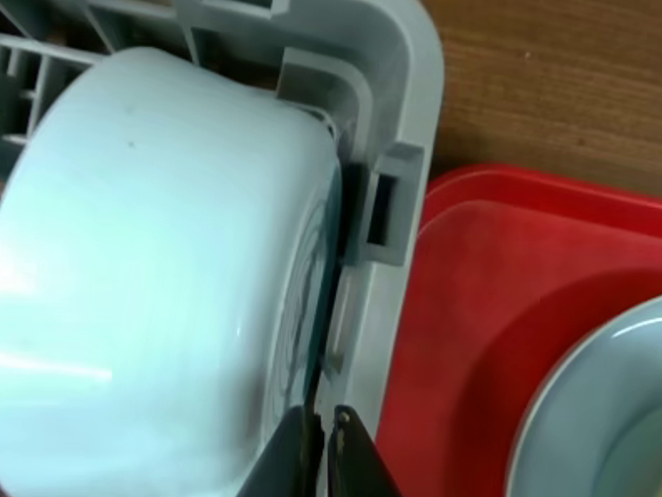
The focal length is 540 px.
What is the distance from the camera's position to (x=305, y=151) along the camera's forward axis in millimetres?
120

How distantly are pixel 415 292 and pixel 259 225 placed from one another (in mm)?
130

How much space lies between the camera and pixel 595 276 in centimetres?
23.7

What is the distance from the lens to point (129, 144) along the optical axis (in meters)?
0.107

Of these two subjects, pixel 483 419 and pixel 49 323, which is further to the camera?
pixel 483 419

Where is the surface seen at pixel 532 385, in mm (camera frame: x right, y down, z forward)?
(87, 59, 234)

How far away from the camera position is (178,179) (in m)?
0.107

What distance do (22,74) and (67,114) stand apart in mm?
120

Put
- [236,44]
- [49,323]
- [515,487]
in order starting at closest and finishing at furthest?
[49,323]
[236,44]
[515,487]

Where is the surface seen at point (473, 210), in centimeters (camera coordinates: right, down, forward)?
(6.0, -1.6, 23.0)

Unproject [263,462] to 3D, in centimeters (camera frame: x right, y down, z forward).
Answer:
(-0.9, 2.8, 7.2)

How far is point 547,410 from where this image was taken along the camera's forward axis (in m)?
0.225

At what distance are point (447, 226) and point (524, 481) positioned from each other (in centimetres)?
11.0

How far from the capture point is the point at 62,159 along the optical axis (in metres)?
0.104

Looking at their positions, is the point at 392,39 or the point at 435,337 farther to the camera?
the point at 435,337

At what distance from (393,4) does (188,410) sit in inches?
4.08

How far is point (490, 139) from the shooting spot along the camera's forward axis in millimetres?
233

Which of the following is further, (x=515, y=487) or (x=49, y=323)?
(x=515, y=487)

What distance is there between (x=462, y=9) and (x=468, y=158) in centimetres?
6.4

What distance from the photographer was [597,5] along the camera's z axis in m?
0.239

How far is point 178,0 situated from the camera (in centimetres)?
14.5

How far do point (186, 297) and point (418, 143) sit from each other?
66 mm

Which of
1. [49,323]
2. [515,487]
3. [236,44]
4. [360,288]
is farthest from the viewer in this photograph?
[515,487]
